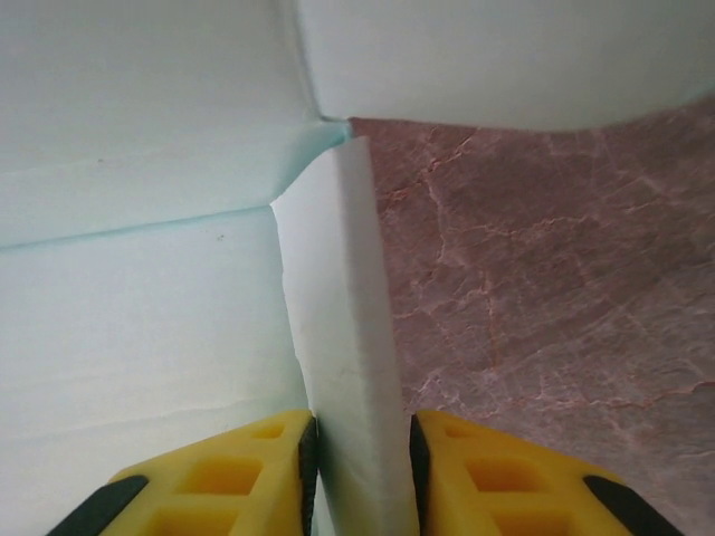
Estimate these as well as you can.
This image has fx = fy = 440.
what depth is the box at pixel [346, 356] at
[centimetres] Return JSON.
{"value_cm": 6.5}

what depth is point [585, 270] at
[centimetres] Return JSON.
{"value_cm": 16.5}

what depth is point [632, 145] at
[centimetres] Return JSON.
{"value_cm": 15.7}

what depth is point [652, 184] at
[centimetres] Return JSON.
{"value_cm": 15.3}

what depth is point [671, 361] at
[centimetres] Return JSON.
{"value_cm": 14.8}

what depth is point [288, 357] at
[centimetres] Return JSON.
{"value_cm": 12.2}

